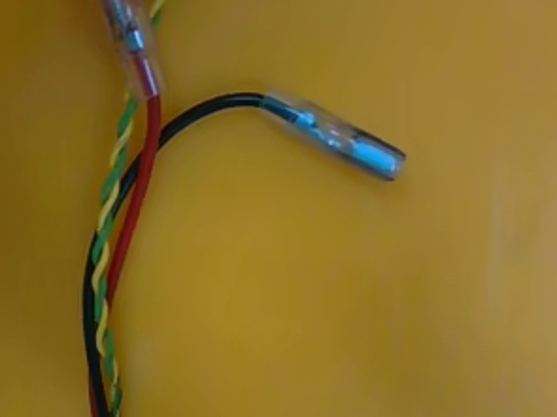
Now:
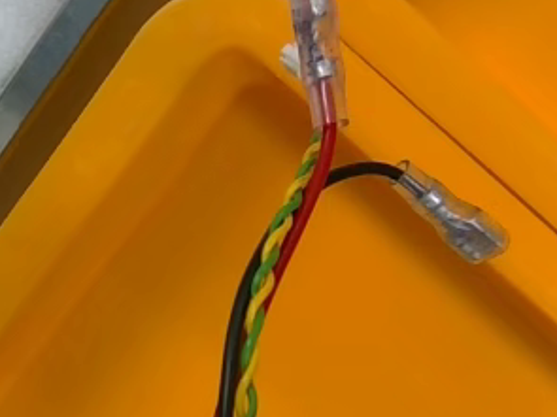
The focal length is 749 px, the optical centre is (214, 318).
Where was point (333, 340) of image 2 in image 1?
out of view
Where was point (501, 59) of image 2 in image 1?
out of view
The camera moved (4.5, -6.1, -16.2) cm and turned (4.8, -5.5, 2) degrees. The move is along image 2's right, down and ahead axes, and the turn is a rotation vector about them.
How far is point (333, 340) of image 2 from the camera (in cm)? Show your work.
In image 1: out of view, so can't triangulate
Estimated depth ≈ 25.4 cm
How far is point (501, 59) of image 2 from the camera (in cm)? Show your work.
In image 1: out of view, so can't triangulate
Estimated depth ≈ 22.2 cm
